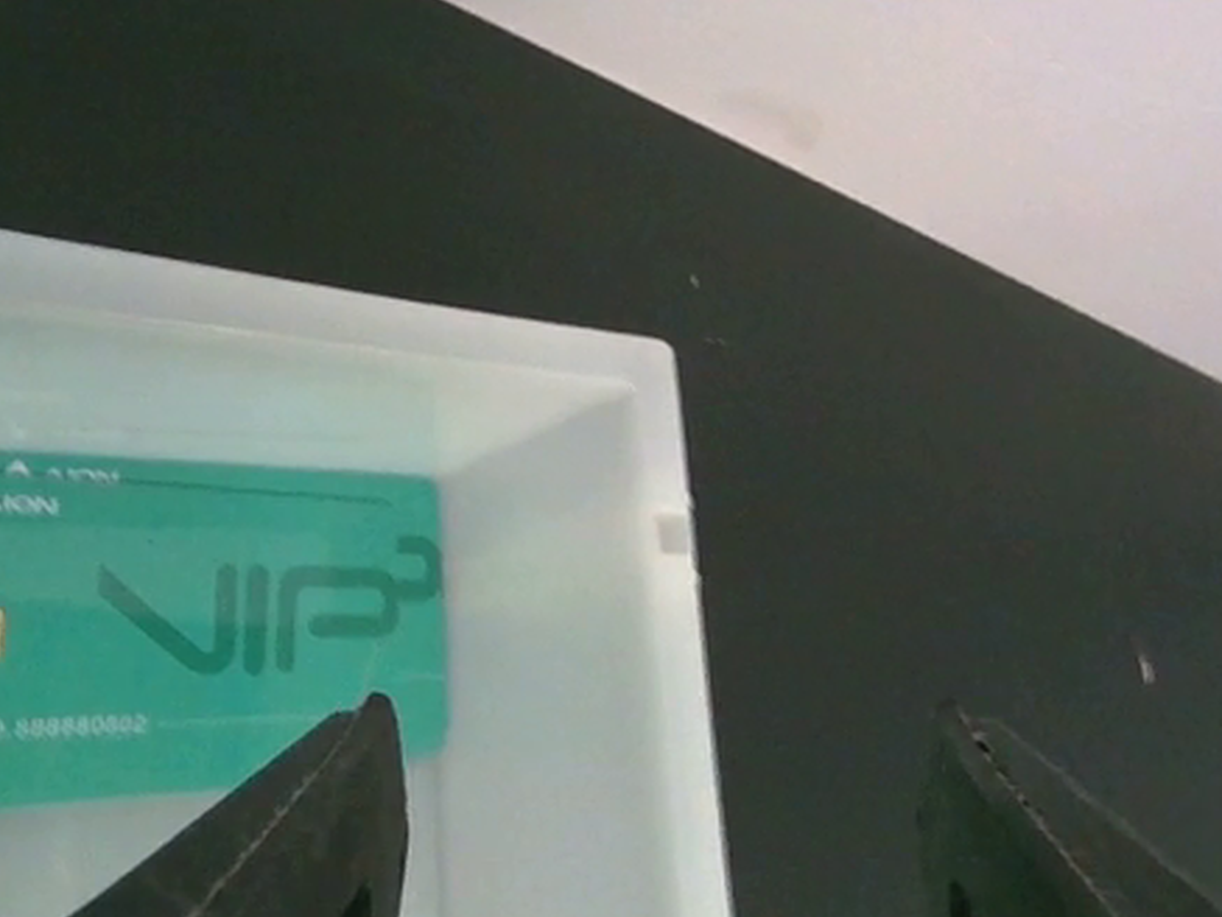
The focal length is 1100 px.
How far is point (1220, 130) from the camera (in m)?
0.338
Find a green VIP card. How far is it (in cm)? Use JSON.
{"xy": [180, 622], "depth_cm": 19.7}
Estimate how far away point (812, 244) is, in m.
0.353
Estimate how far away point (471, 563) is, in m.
0.225
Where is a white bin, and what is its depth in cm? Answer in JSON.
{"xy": [689, 663], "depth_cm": 18.1}
